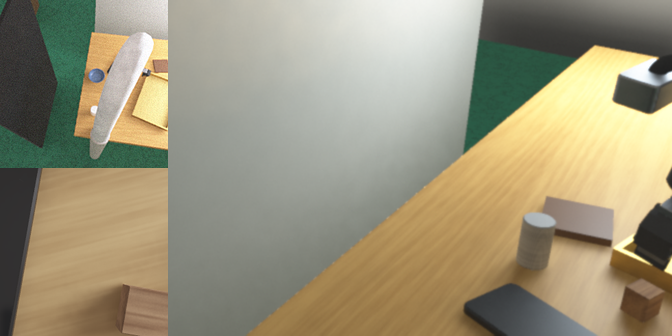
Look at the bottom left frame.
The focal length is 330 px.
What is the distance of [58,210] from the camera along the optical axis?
0.206 meters

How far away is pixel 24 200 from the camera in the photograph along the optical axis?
0.649ft

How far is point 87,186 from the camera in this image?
20.8 cm

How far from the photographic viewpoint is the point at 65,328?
203 millimetres
